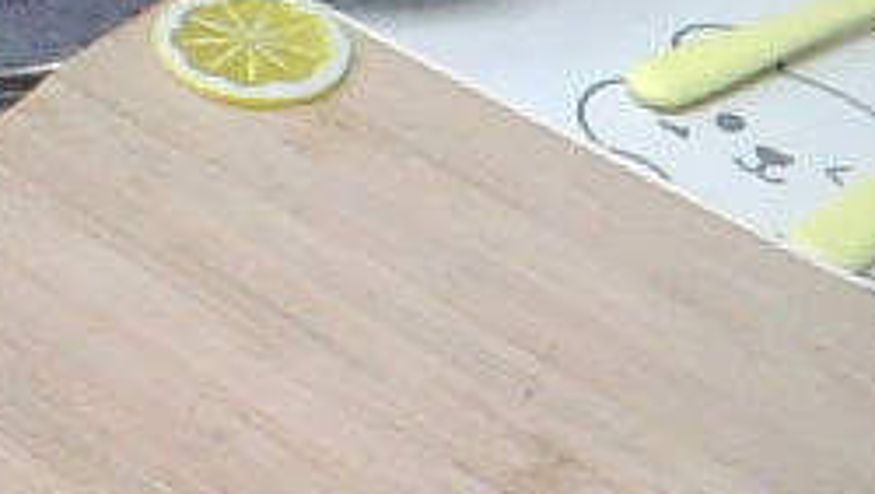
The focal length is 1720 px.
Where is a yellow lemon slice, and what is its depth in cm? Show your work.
Pixel: (246, 43)
Endpoints: (155, 47), (351, 47)
Span in the image = 351 - 155 = 196 px
Real span ≈ 5.8 cm
Depth = focal length · real span / span in the image = 1720 · 5.8 / 196 = 50.9 cm
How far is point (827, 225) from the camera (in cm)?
48.7
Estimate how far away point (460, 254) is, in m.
0.451
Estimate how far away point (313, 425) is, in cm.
40.1
